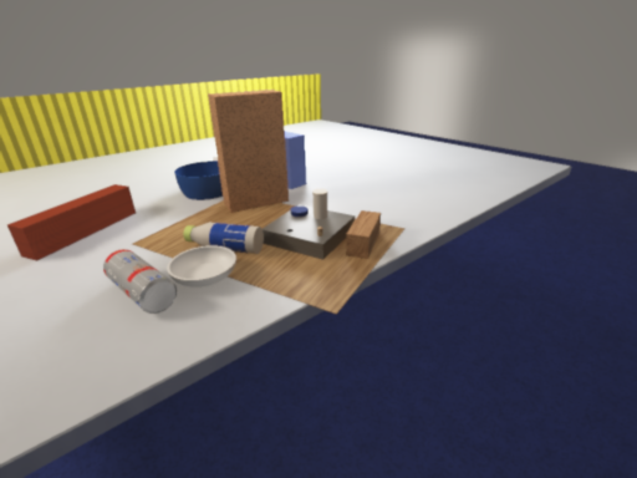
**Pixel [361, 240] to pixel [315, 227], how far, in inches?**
4

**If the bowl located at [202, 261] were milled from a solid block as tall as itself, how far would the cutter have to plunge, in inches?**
1

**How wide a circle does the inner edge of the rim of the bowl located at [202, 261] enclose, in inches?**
4

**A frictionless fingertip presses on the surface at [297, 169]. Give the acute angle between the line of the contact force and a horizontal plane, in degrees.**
0

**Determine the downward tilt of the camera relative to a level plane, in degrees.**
27

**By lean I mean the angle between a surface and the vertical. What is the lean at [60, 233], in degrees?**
0

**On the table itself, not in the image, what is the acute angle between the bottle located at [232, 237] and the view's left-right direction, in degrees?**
14

